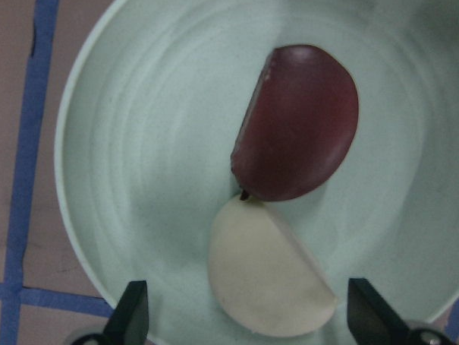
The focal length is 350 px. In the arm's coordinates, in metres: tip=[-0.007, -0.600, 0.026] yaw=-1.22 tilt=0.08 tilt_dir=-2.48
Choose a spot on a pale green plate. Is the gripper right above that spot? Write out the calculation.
Pale green plate: pixel (166, 69)
Where the gripper would land: (245, 290)
Offset right in the image: about -0.034 m
Offset up in the image: about 0.099 m
Image right, in the arm's axes = (cos(yaw), sin(yaw)) = (cos(-1.22), sin(-1.22)) = (0.344, -0.939)
Image up, in the arm's axes = (-sin(yaw), cos(yaw)) = (0.939, 0.344)
Move = offset right * image right + offset up * image up = -0.034 * (0.344, -0.939) + 0.099 * (0.939, 0.344) = (0.081, 0.066) m
Goal = tip + move = (-0.007, -0.600) + (0.081, 0.066) = (0.074, -0.534) m
Length of the move = sqrt(0.081^2 + 0.066^2) = 0.104 m
Lined up (within 0.02 m)? 0.104 >= 0.02, so no
